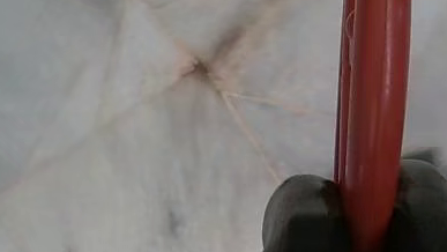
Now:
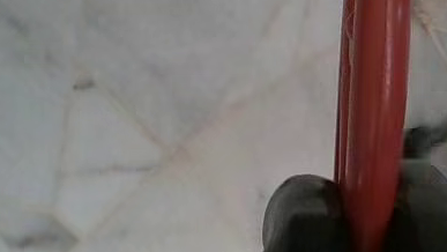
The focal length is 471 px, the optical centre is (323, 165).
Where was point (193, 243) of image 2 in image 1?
out of view
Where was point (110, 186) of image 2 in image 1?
out of view
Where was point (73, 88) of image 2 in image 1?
out of view
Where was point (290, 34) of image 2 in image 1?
[93, 95]
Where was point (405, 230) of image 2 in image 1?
on the gripper
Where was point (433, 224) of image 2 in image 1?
on the gripper
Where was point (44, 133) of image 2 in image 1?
out of view
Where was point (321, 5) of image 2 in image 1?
[122, 68]
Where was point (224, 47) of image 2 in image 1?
[30, 107]
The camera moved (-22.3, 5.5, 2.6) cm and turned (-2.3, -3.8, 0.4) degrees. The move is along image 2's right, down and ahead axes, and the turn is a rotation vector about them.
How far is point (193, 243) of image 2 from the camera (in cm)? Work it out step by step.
In image 1: out of view, so can't triangulate
Estimated depth ≈ 67.3 cm
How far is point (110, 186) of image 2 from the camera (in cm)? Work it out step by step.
In image 1: out of view, so can't triangulate
Estimated depth ≈ 67.6 cm
